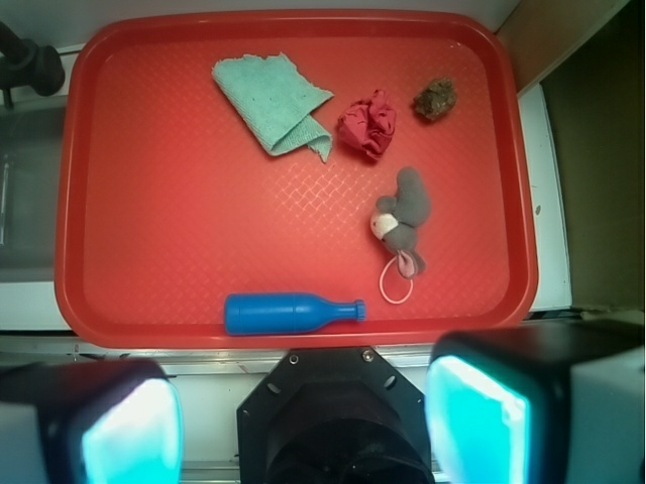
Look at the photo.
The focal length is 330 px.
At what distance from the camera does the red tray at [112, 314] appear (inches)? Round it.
Close to 11 in.

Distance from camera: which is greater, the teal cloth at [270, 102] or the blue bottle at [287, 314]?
The teal cloth is deeper.

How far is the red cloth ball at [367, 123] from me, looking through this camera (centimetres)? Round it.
The camera is 27 cm from the red cloth ball at [367, 123].

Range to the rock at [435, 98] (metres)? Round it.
Somewhere near 0.29 m.

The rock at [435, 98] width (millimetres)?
Best guess: 38 mm.

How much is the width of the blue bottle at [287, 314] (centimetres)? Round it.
roughly 3 cm

